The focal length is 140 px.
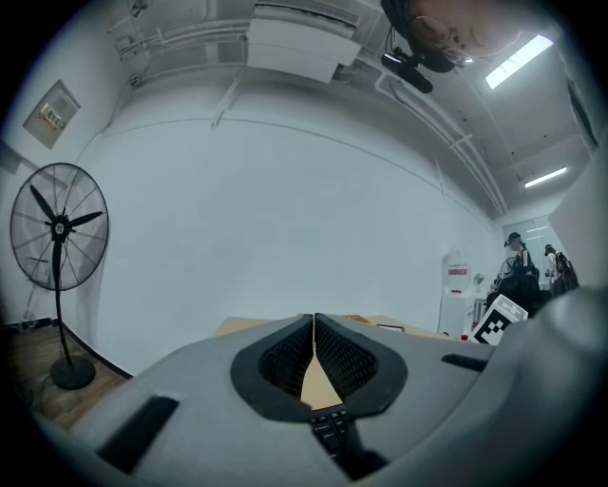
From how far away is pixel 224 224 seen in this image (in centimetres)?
73.3

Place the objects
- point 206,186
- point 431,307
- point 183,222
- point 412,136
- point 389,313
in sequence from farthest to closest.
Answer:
point 412,136 > point 431,307 > point 389,313 > point 206,186 > point 183,222

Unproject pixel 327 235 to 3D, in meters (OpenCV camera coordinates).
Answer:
(0.123, -0.051, 0.880)

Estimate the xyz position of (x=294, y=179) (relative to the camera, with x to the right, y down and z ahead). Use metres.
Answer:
(-0.081, -0.419, 0.886)

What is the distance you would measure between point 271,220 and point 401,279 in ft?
3.428

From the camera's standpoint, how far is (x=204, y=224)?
2.305 ft

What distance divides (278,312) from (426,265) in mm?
1317

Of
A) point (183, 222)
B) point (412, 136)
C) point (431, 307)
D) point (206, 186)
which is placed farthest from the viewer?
point (412, 136)

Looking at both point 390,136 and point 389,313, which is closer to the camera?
point 389,313

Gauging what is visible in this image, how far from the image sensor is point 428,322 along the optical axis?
1029 millimetres

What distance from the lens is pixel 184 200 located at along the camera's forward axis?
2.249ft

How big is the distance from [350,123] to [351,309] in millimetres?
1659

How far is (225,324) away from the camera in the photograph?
55.8 cm

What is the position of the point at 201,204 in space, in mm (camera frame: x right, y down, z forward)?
(-615, -231, 712)

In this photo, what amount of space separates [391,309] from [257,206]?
1.166m

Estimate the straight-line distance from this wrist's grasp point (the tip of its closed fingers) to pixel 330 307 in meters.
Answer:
0.786

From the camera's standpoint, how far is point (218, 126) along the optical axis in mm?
802

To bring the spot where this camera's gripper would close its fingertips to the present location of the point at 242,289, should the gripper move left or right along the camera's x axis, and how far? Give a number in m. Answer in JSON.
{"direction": "left", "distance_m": 0.352}

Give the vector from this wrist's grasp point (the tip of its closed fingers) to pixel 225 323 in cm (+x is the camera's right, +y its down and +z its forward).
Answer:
(-39.0, 32.2, 45.7)

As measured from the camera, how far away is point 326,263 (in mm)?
850

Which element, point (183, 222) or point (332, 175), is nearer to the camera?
point (183, 222)

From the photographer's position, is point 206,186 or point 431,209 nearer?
point 206,186

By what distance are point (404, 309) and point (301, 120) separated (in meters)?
1.779

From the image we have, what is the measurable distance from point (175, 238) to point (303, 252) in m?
0.752

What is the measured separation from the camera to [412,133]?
1.508 metres

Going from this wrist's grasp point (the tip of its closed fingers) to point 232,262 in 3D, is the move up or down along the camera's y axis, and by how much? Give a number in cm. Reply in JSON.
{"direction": "down", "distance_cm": 5.1}

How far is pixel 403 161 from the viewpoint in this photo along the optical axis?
4.162 ft
